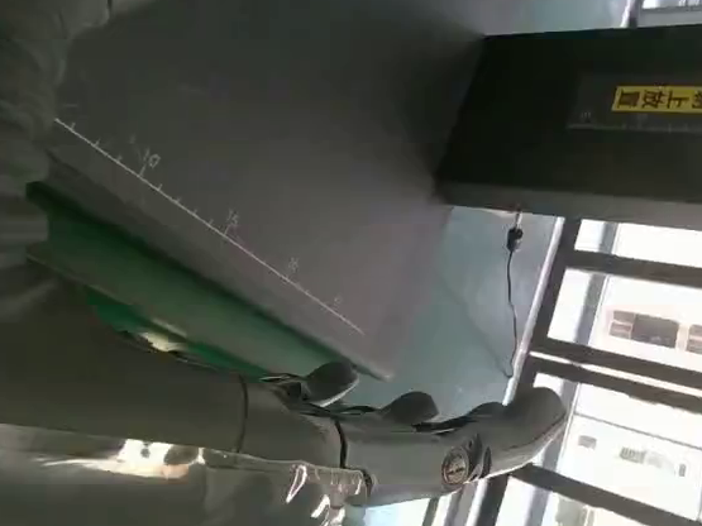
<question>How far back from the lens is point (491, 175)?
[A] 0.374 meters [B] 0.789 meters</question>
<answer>[A] 0.374 meters</answer>
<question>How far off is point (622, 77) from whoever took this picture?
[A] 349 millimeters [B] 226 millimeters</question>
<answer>[A] 349 millimeters</answer>
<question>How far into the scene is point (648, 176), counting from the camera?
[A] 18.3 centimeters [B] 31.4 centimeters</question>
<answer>[B] 31.4 centimeters</answer>
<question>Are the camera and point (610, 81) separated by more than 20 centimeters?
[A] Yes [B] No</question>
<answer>[A] Yes</answer>
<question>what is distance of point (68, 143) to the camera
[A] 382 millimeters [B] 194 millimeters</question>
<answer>[B] 194 millimeters</answer>
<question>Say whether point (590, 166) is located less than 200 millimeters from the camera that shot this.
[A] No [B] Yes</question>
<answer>[A] No</answer>
